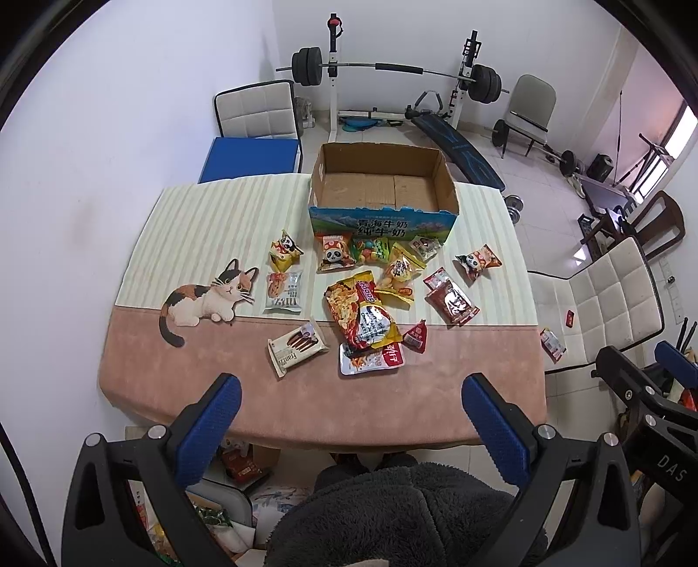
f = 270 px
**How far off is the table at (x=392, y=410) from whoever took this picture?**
Maybe 19.1 inches.

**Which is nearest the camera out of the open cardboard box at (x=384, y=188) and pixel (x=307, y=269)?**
It's pixel (x=307, y=269).

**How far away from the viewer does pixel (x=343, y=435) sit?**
The camera is 18.4 inches from pixel (x=343, y=435).

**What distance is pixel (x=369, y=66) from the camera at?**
I'd estimate 53.1 inches.

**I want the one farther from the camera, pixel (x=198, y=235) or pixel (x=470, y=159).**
Looks like pixel (x=470, y=159).

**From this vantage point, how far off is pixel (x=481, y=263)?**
Around 23.1 inches.

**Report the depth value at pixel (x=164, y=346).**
Roughly 20.3 inches.

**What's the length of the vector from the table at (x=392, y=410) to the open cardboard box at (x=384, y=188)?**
I get 22.3 inches.

